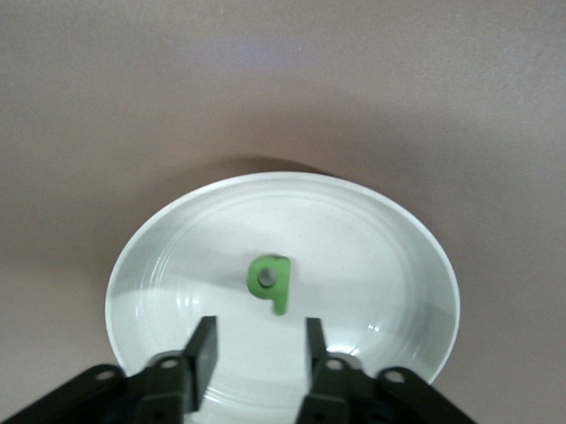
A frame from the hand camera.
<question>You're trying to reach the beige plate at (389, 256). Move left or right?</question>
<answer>right</answer>
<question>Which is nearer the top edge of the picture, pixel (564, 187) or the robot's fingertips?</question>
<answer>pixel (564, 187)</answer>
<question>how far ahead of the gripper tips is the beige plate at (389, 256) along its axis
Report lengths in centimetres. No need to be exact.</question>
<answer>approx. 3 centimeters</answer>
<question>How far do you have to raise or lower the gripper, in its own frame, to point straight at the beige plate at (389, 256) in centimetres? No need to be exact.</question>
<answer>up: 3 centimeters</answer>
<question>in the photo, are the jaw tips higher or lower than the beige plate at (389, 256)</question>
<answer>lower</answer>
